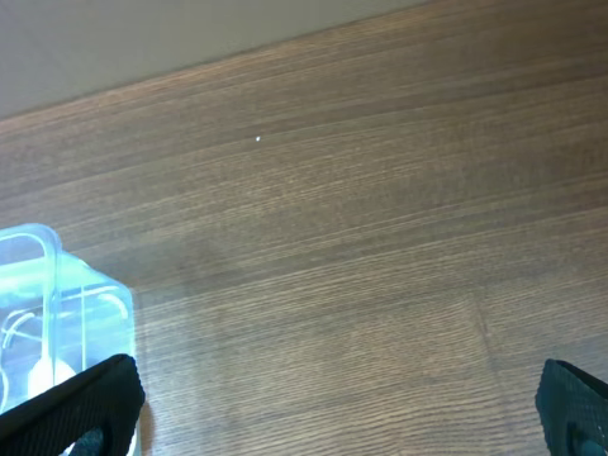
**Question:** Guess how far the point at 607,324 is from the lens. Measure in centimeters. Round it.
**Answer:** About 27 centimeters

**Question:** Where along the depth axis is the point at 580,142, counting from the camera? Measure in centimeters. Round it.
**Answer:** About 32 centimeters

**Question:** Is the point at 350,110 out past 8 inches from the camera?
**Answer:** Yes

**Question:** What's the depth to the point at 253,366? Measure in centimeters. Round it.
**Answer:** About 30 centimeters

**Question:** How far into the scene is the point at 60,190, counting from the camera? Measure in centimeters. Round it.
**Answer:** About 39 centimeters

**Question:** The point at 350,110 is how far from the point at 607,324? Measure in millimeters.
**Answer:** About 262 millimeters

